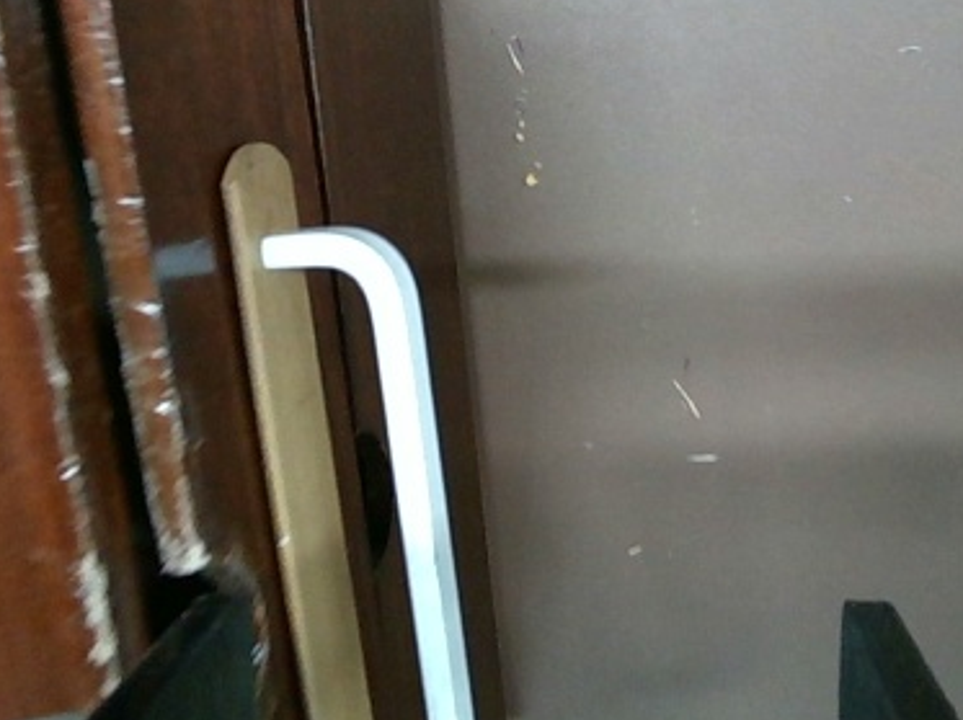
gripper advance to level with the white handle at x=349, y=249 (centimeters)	6.2
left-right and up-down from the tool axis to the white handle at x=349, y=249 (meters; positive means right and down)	[-0.048, -0.056]
